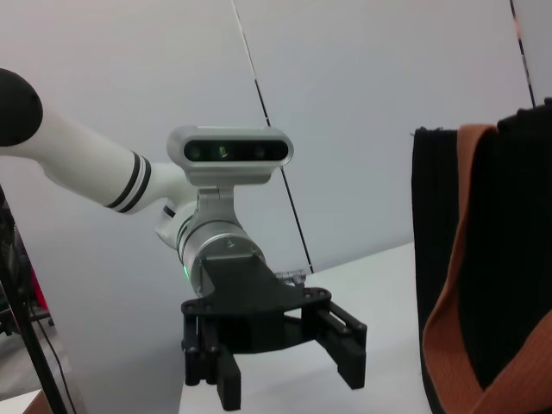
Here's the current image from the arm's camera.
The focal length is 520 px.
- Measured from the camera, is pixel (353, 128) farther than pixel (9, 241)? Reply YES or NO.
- NO
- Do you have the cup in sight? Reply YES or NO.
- NO
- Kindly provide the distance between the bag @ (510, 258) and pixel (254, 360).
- Approximately 38.0 centimeters
